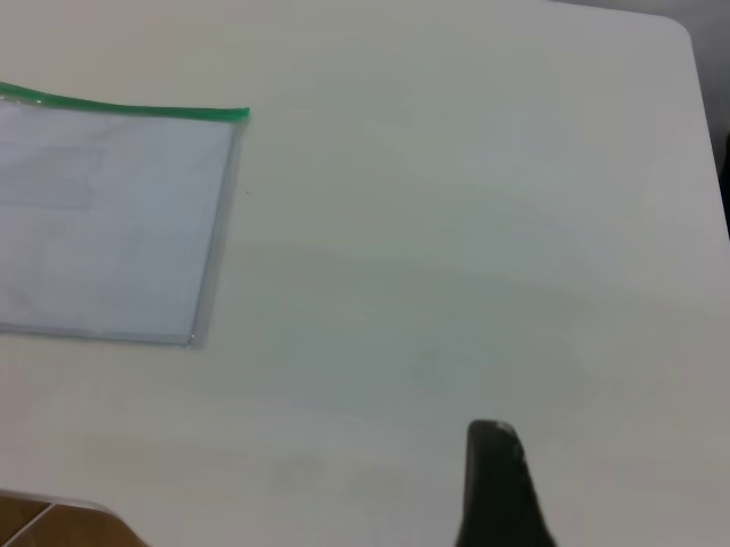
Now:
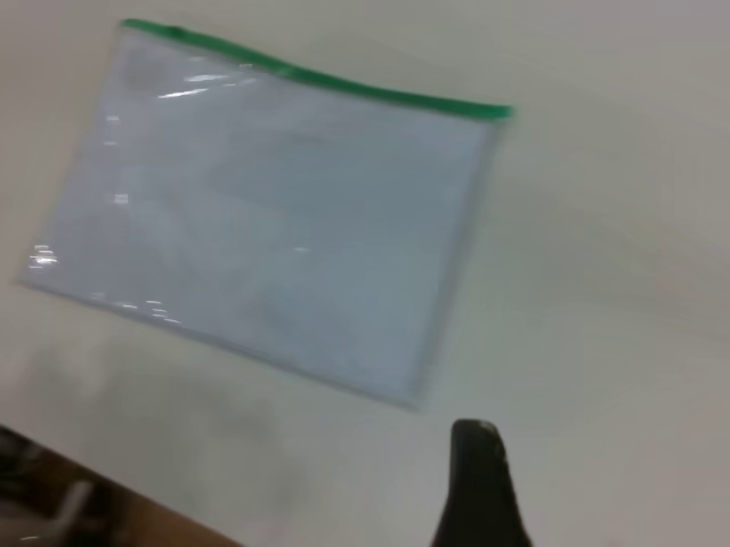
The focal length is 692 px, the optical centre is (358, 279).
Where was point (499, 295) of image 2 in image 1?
[260, 238]
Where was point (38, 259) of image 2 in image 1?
out of view
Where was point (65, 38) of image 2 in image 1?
out of view
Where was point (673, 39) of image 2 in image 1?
[359, 51]
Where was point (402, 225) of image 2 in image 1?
[169, 198]
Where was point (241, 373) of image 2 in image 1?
[32, 339]
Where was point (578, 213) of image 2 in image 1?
[312, 172]
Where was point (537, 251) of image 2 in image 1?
[285, 202]
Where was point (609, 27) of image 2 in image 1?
[312, 46]
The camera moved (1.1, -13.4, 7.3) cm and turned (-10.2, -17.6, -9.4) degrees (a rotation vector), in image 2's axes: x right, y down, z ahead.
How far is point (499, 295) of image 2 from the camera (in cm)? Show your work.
Match in image 1: (260, 238)
Lens distortion: small
With the camera's turn undone = (260, 238) rotated by (10.2, 17.6, 9.4) degrees = (493, 112)
Disparity in y = 112 - 295 = -183 px
Pixels from centre = 112 - 279 = -167 px
Depth = (focal length · move down - pixels from centre · move ahead) / disparity = (692 · (-13.4) - (-167) · 7.3) / (-183) = (-9272.8 - (-1219.1)) / (-183) = -8053.7 / (-183) = 44.0 cm
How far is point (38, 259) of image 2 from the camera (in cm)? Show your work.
Match in image 1: out of view, so can't triangulate
Depth ≈ 50.3 cm
